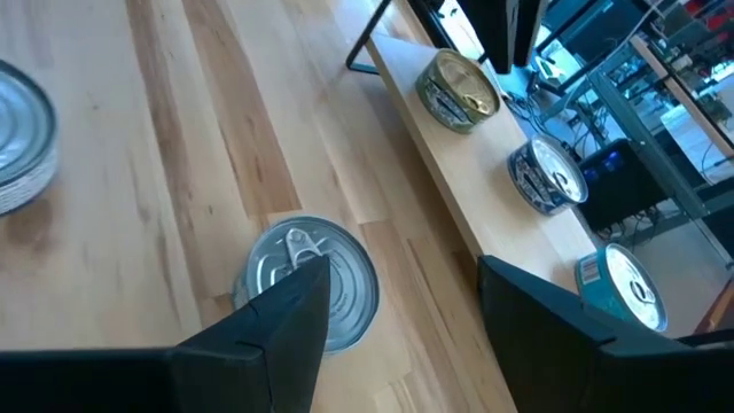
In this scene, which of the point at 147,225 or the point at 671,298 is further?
the point at 671,298

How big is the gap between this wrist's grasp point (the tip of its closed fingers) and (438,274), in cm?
22.6

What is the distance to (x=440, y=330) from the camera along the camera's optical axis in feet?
0.97

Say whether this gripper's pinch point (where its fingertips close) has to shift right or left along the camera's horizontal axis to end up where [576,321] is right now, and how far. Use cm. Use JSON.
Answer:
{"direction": "right", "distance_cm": 2.6}

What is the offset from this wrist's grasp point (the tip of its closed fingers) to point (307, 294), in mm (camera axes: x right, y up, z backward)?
(-25, 0, 30)

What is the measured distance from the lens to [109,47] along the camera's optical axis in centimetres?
25.9

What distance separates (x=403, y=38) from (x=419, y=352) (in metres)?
0.42

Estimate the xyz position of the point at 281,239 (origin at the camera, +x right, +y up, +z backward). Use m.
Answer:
(-0.056, -0.019, -0.224)

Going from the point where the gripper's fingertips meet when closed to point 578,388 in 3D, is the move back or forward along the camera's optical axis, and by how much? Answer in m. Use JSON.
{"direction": "back", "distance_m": 0.046}

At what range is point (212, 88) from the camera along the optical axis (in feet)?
0.96

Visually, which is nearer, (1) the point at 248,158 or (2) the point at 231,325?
(2) the point at 231,325

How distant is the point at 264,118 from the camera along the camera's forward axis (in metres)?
0.31

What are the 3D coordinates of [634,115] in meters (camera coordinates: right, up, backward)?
(1.784, 0.630, -2.534)

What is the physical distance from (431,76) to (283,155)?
0.535 feet

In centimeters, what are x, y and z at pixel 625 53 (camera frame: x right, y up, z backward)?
(180.1, 110.3, -264.9)

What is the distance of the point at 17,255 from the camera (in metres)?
0.18

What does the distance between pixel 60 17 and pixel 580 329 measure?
344 mm

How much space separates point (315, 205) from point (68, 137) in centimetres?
15.8

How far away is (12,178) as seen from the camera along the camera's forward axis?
0.17 meters

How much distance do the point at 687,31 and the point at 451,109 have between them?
317.8cm

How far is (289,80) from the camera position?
34.6cm

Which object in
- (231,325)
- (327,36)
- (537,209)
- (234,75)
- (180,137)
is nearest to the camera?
(231,325)

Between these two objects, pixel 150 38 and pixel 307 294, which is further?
pixel 150 38

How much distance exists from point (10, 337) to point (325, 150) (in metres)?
0.23

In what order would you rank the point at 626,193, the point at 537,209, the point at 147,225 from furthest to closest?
the point at 626,193 → the point at 537,209 → the point at 147,225

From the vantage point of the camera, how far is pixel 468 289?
0.34 m

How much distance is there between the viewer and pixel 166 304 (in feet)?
0.66
